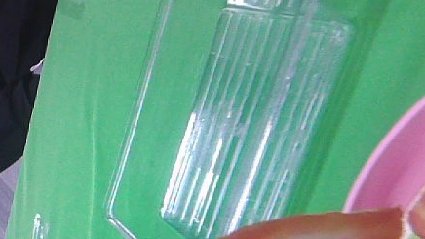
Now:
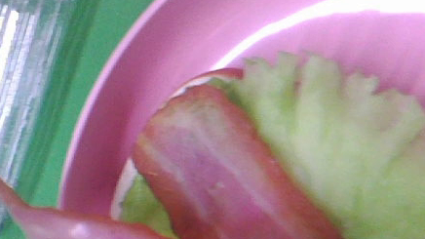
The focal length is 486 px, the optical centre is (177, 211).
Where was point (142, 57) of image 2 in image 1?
[415, 140]
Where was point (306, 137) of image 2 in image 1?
out of view
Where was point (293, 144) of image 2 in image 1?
out of view
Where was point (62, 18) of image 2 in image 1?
[322, 112]
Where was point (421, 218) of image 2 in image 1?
out of view
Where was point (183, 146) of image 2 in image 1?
out of view
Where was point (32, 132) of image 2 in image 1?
[289, 203]
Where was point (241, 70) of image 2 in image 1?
out of view
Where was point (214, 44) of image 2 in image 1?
out of view
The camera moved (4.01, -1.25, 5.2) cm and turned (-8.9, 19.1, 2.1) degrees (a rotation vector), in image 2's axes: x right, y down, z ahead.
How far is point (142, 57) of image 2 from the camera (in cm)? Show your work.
Same point in image 1: (415, 140)
Lens distortion: small
Corrected for the turn = (415, 140) rotated by (8.9, -19.1, -2.1) degrees = (237, 65)
Parallax in x = 237 - 142 = 95 px
Pixels from centre = 237 - 177 = 60 px
Depth = (focal length * move right - pixels from centre * move ahead) / parallax = (486 * 4.01 - 60 * 5.2) / 95 = (1948.86 - 312) / 95 = 1636.86 / 95 = 17.2 cm
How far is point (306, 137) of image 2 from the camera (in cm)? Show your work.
Same point in image 1: out of view, so can't triangulate
Depth by eye: about 14.8 cm
